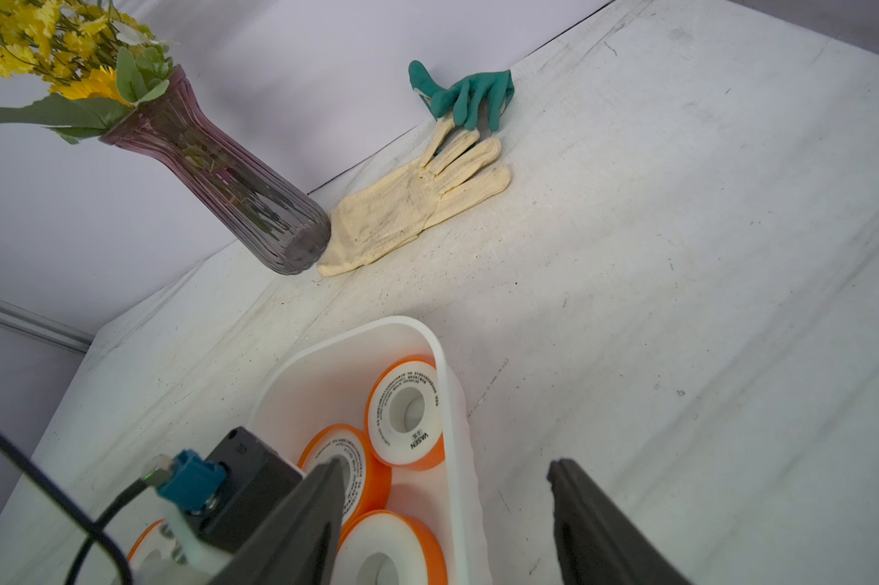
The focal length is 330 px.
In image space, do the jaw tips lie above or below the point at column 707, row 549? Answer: above
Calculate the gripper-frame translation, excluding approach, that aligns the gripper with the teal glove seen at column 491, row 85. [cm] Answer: right by 5.6 centimeters and up by 11.4 centimeters
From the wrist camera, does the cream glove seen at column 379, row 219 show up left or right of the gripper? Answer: left
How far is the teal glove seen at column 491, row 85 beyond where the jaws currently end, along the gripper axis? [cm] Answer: 38.8 centimeters
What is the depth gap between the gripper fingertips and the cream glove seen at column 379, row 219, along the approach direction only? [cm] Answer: 34.8 centimeters
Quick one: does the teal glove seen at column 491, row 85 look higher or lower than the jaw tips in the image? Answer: higher
